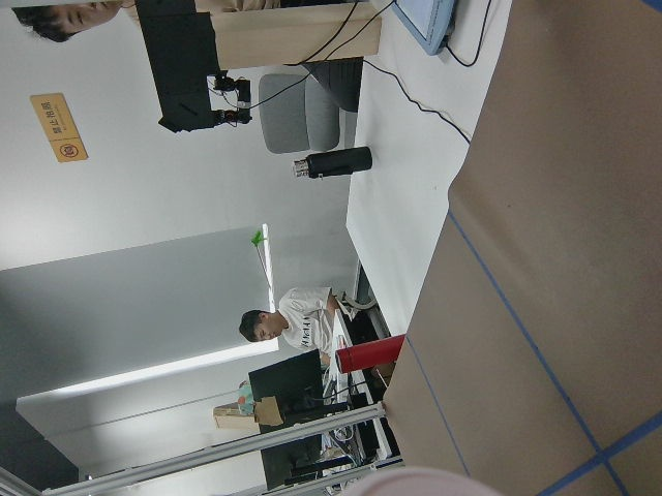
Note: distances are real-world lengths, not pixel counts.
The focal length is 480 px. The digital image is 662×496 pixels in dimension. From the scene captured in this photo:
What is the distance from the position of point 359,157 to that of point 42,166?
2066 mm

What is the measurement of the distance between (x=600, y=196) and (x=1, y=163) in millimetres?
2905

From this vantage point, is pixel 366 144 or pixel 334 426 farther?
pixel 366 144

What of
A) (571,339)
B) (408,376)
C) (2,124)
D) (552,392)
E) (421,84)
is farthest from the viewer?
(2,124)

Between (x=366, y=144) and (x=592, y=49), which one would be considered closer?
(x=592, y=49)

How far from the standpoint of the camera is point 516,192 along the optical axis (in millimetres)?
595

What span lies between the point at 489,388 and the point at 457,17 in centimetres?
62.8

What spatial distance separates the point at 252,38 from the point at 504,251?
0.778 m

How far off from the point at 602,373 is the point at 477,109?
494 millimetres

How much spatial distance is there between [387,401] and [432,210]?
0.583 m

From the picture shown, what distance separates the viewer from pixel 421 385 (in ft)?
3.454

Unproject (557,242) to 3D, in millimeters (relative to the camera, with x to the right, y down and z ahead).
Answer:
(254, -5, 541)

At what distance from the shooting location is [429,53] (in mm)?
887

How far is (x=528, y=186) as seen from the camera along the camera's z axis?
0.571m

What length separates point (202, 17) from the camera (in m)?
1.056

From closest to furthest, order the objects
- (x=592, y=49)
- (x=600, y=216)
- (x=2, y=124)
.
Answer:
(x=592, y=49), (x=600, y=216), (x=2, y=124)

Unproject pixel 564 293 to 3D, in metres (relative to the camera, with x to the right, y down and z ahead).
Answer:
(0.264, 0.054, 0.544)

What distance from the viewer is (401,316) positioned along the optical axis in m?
1.392

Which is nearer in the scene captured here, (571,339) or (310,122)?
(571,339)

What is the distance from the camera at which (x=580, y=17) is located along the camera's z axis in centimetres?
44.8

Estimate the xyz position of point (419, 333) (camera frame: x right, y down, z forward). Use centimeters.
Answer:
(18.2, 18.2, 100.2)

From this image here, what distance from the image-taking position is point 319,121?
2.581 metres

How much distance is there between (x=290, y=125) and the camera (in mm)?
2599
